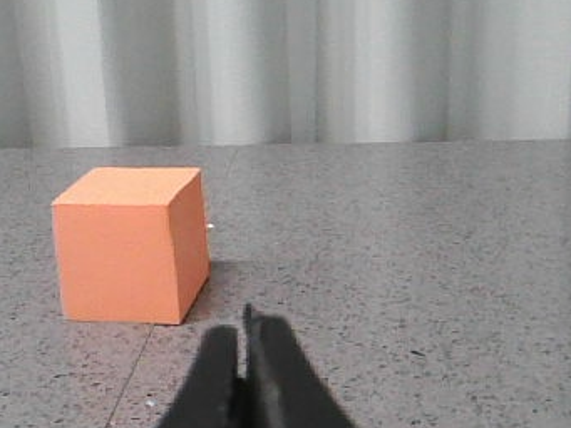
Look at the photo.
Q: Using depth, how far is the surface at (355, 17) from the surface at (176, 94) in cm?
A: 18.1 cm
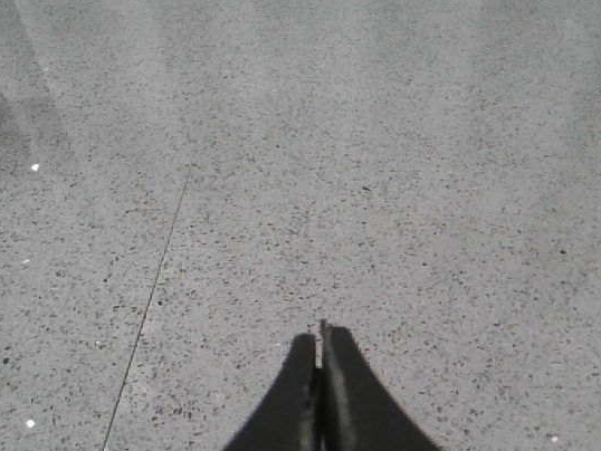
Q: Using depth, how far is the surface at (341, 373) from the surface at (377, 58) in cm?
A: 45.4 cm
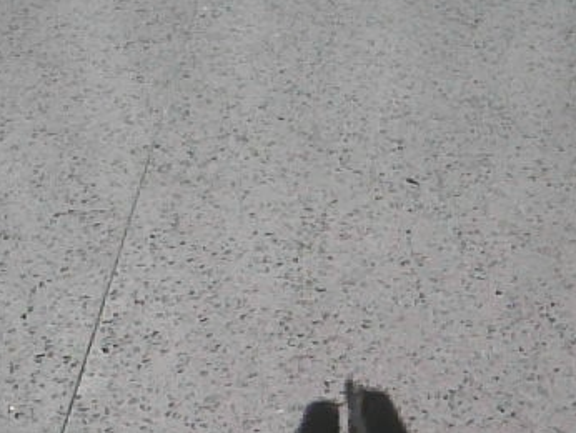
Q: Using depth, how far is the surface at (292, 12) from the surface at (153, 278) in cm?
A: 22.4 cm
